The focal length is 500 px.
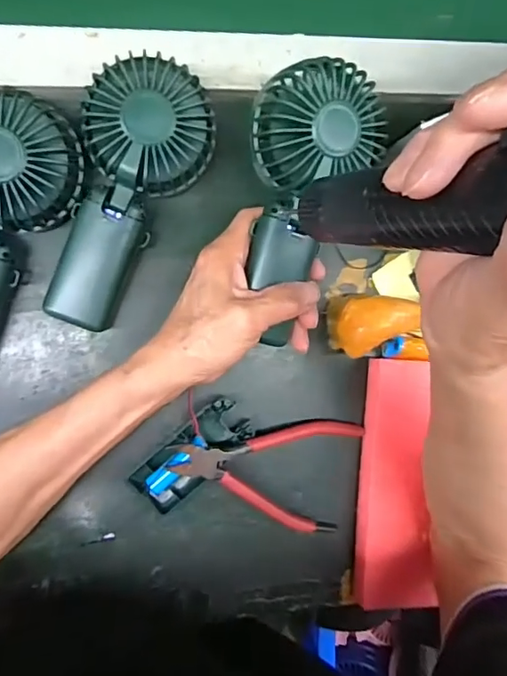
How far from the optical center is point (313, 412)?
1.340 feet

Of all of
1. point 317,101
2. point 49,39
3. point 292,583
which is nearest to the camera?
point 317,101

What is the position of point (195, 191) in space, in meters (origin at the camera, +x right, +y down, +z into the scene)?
(-0.044, -0.110, 0.376)

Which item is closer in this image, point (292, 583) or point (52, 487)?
point (52, 487)

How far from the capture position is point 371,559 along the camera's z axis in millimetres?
385

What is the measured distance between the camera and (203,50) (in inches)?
14.19

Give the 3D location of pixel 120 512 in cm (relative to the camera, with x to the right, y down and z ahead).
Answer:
(-10.0, 13.1, 37.6)

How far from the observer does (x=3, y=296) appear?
13.25 inches

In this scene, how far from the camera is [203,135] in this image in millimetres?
332

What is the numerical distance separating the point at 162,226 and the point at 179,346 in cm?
11.2

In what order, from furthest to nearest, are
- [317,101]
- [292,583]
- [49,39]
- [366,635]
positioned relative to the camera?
[366,635]
[292,583]
[49,39]
[317,101]

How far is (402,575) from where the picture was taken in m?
0.380

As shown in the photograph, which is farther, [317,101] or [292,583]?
[292,583]

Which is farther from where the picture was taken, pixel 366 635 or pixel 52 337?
pixel 366 635

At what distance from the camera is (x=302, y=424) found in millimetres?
389

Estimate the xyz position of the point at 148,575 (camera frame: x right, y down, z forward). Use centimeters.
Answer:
(-8.0, 18.1, 38.4)

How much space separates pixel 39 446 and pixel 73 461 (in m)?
0.023

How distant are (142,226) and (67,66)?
4.69 inches

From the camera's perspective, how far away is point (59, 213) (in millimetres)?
340

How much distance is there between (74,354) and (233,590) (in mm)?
221

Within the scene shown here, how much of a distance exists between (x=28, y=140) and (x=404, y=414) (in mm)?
315

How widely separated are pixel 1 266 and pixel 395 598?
37.3cm

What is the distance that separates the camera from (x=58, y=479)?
1.068 feet
